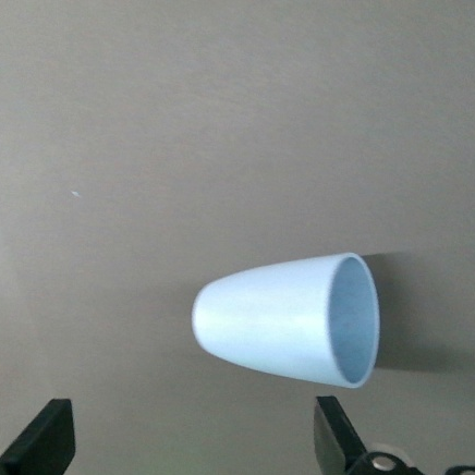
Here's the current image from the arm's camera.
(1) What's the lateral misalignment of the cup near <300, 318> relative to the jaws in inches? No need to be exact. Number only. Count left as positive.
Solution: -2
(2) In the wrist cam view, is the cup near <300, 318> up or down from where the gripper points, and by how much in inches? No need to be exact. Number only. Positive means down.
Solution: -1
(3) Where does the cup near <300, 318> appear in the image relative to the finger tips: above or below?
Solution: Above.
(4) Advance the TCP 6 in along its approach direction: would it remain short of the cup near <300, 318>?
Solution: No.
